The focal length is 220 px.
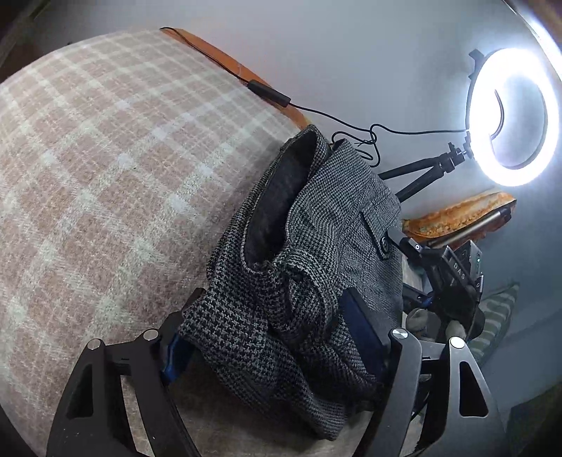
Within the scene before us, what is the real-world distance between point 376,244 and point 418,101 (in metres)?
0.259

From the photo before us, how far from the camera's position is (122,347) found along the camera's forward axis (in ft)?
0.202

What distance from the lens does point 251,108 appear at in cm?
24.0

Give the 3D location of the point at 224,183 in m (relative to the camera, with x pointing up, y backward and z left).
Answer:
(0.040, -0.166, 0.042)

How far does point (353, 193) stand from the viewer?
0.191 metres

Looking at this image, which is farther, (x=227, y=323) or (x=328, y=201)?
(x=328, y=201)

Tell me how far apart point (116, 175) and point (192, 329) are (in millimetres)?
108

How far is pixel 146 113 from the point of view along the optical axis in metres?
0.138

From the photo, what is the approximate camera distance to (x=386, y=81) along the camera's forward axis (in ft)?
0.807

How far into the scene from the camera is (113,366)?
0.054 metres

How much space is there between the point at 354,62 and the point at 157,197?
335 millimetres

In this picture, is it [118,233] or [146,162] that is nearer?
[118,233]

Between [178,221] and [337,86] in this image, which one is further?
[337,86]

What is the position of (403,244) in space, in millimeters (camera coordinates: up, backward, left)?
(-12, -209, -138)

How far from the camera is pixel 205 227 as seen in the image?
5.53 inches

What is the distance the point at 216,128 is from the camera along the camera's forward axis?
0.607ft

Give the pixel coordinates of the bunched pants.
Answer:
[309, 246]

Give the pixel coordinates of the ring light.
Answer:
[513,116]

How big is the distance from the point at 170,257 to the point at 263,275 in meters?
0.060
